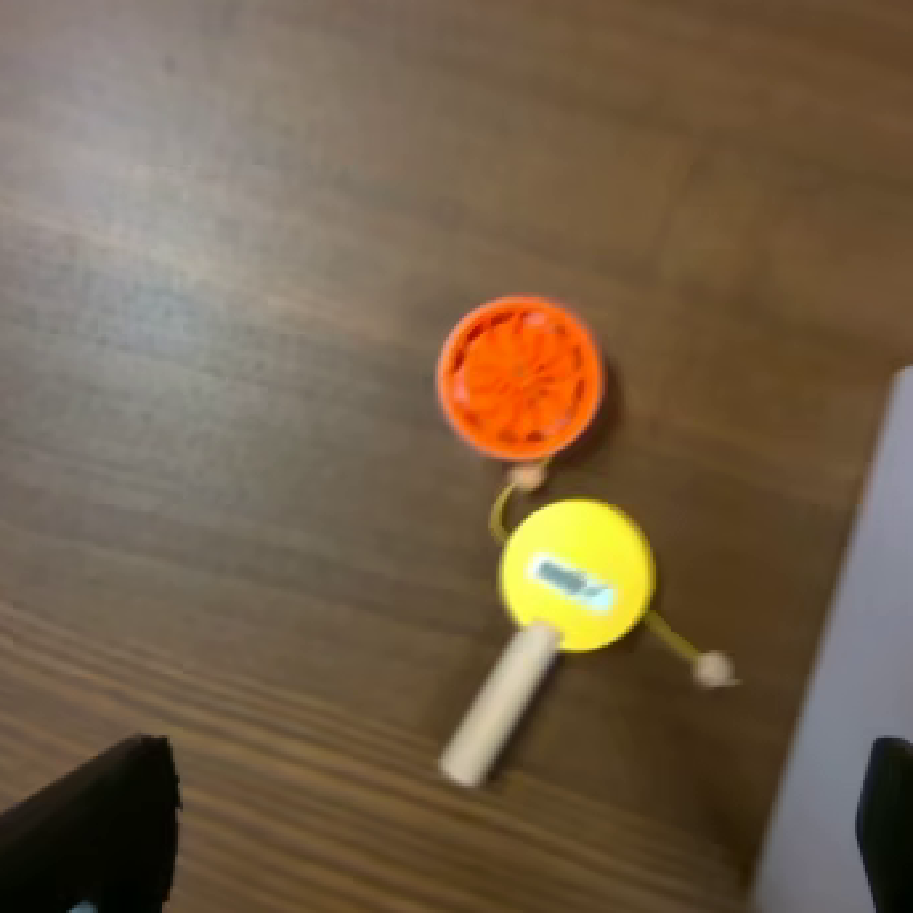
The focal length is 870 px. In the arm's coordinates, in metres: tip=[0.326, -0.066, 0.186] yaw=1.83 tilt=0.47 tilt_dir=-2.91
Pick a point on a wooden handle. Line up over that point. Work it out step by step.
Wooden handle: pixel (518, 670)
Going straight down, the gripper lands at: (514, 585)
Gap right in the picture ≈ 0.002 m
Gap up in the picture ≈ -0.027 m
Picture right, in the arm's axes = (cos(yaw), sin(yaw)) = (cos(1.83), sin(1.83)) = (-0.256, 0.967)
Picture up, in the arm's axes = (-sin(yaw), cos(yaw)) = (-0.967, -0.256)
Move = gap right × picture right + gap up × picture up = 0.002 × (-0.256, 0.967) + (-0.027) × (-0.967, -0.256) = (0.026, 0.009) m
New position = tip + move = (0.326, -0.066) + (0.026, 0.009) = (0.352, -0.057) m
Distance to move = √(0.026² + 0.009²) = 0.028 m
Lined up already (within 0.02 m)? 0.028 ≥ 0.02, so no
